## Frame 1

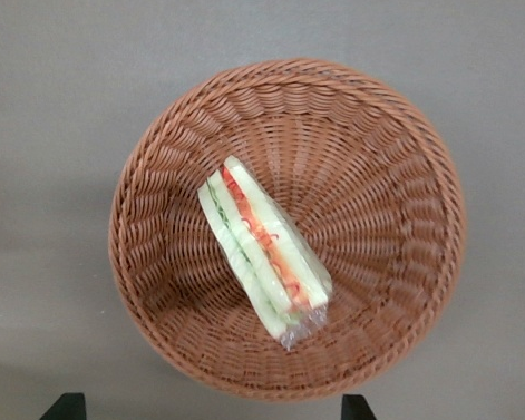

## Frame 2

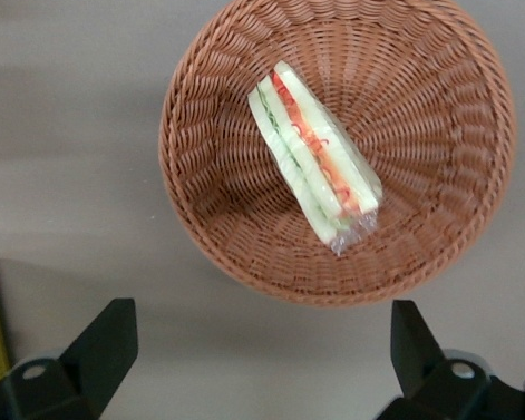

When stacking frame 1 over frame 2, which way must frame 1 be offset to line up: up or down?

up

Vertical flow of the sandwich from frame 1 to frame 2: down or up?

up

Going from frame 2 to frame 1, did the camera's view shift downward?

no

